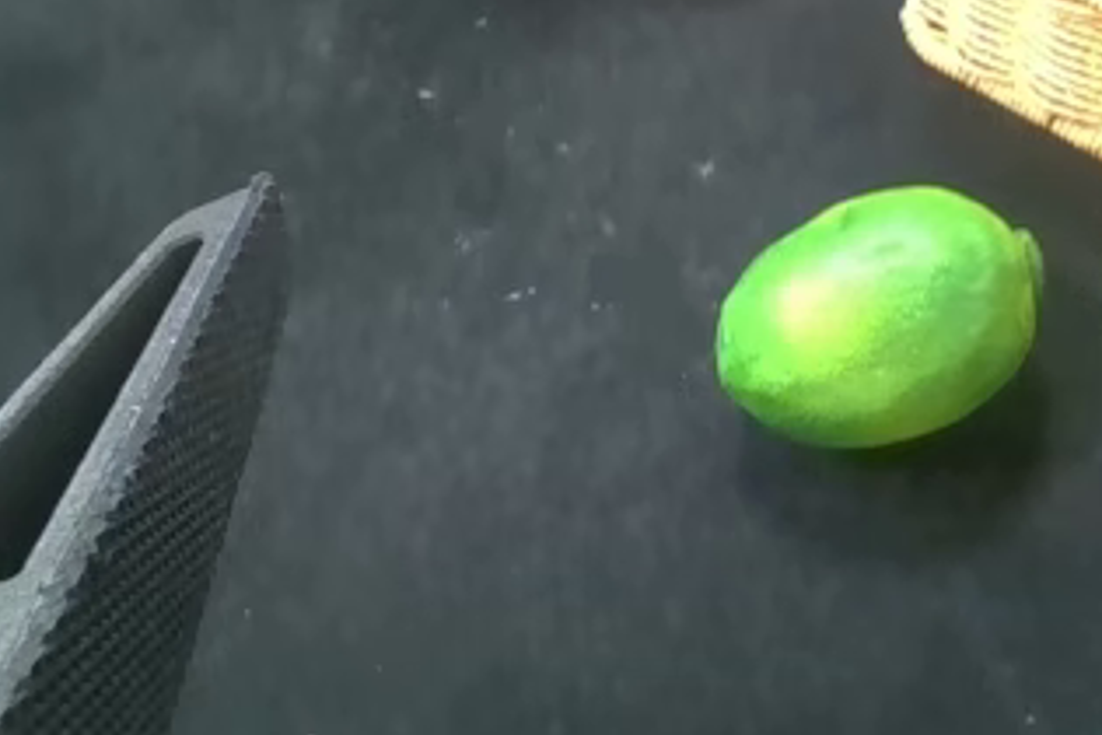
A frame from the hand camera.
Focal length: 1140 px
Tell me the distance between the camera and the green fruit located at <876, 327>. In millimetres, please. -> 270 millimeters
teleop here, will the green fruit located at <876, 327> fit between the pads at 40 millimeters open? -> no
